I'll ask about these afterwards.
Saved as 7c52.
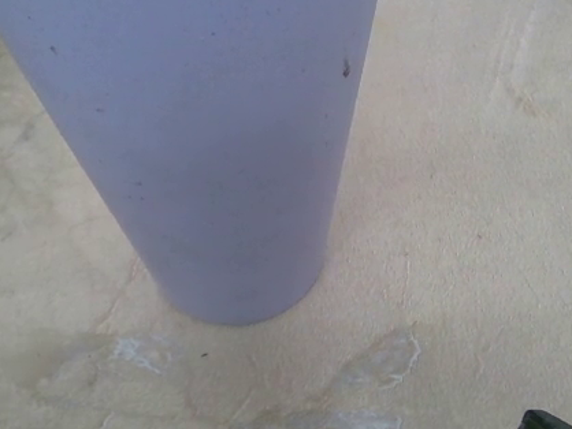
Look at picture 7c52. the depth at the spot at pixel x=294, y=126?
Looks like 4.3 inches.
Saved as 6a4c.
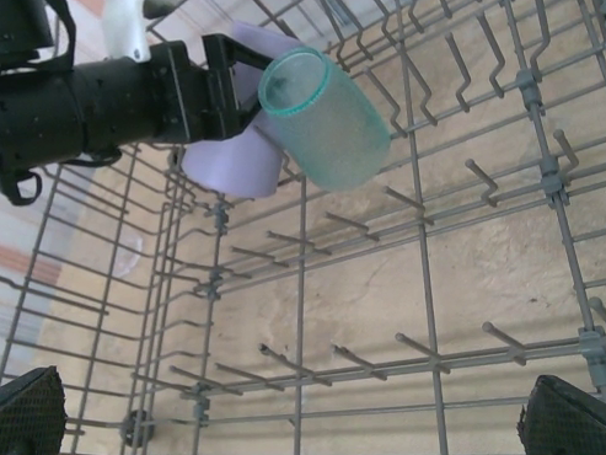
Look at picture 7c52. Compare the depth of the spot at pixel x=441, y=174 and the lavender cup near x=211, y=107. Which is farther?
The spot at pixel x=441, y=174, by depth.
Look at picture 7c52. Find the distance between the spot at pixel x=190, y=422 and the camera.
Roughly 6.0 inches from the viewpoint.
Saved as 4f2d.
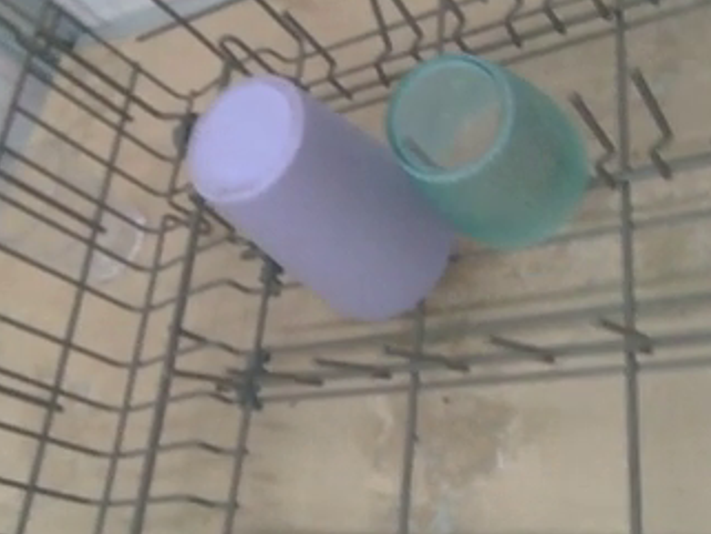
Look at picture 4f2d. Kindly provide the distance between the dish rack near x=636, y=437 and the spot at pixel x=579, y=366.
Close to 2.2 inches.
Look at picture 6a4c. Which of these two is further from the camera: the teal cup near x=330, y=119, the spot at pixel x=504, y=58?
The spot at pixel x=504, y=58 is further.
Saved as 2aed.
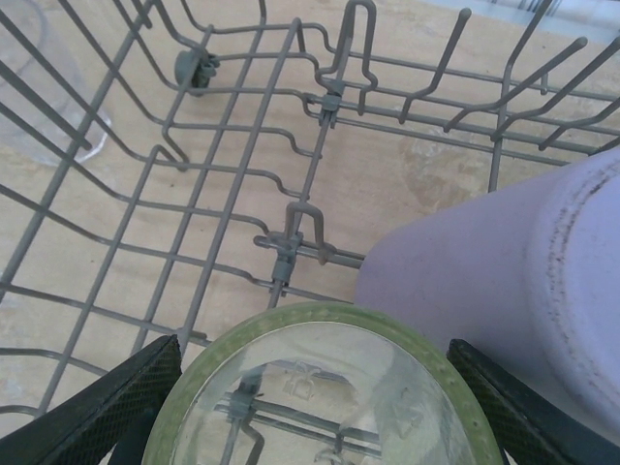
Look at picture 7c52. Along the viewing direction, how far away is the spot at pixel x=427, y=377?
The camera is 6.3 inches from the spot at pixel x=427, y=377.
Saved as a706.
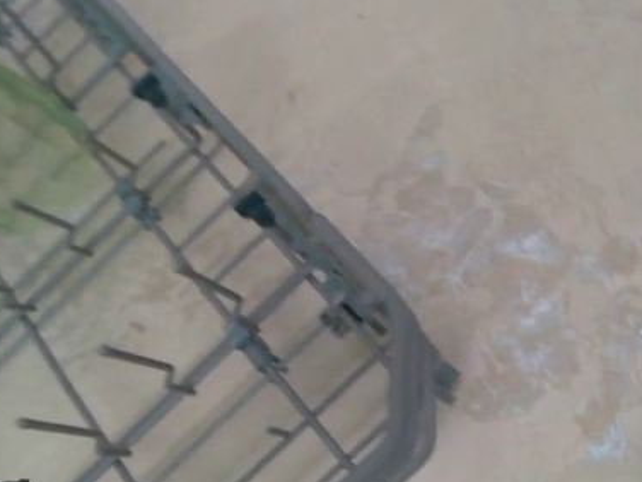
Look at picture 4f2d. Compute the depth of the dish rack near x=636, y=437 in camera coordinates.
Its depth is about 14.9 inches.
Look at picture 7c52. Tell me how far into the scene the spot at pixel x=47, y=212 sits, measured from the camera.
Estimated at 8.3 inches.
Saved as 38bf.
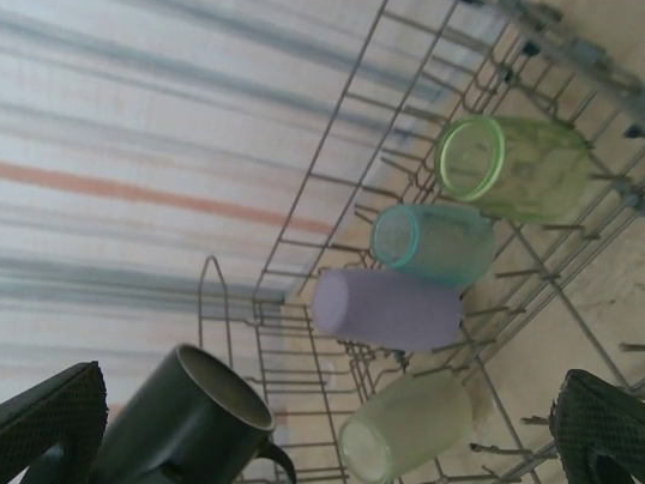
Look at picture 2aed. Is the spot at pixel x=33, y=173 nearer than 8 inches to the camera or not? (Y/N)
N
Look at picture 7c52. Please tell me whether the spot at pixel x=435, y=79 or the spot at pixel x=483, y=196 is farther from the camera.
The spot at pixel x=435, y=79 is the more distant one.
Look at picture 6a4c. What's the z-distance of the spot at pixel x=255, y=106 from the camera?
The depth is 13.7 inches.
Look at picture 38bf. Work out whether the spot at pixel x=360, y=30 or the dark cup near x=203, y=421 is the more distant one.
The spot at pixel x=360, y=30 sits farther back.
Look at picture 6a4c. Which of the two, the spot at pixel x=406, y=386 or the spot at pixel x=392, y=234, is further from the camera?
I'd go with the spot at pixel x=392, y=234.
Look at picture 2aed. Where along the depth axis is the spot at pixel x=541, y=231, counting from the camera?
Looks like 2.9 inches.
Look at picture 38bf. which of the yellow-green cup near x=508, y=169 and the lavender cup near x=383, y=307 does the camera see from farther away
The lavender cup lies farther out.
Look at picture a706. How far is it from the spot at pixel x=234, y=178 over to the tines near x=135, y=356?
It comes to 4.6 inches.
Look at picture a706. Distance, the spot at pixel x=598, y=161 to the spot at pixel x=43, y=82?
Looks like 14.5 inches.
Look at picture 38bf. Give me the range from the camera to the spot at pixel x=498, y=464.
Roughly 17.5 inches.
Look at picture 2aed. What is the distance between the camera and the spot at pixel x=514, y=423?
Close to 2.7 inches.
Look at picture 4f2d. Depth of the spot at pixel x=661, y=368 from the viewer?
Its depth is about 15.9 inches.
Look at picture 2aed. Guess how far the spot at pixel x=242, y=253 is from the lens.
Its depth is about 10.3 inches.
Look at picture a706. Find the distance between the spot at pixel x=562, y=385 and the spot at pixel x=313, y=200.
approx 6.6 inches
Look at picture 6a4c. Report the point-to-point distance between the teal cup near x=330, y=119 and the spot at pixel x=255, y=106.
Around 2.2 inches, point to point.
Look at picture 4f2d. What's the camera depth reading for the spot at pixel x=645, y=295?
16.7 inches or so.
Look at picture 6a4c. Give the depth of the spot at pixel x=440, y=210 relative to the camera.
Depth: 15.2 inches.
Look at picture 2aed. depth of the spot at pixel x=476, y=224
Its depth is about 3.9 inches.
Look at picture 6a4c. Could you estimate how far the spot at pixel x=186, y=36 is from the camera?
Depth: 25.8 inches.
